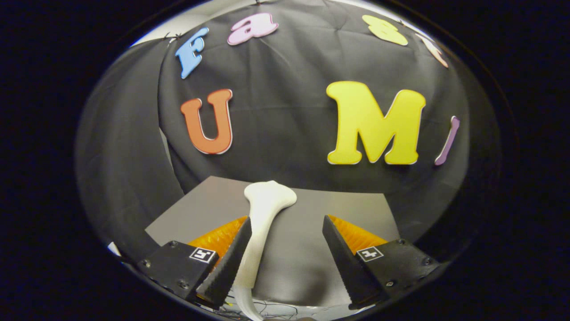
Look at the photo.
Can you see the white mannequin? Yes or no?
No.
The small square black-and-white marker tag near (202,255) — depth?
The depth is 0.062 m.
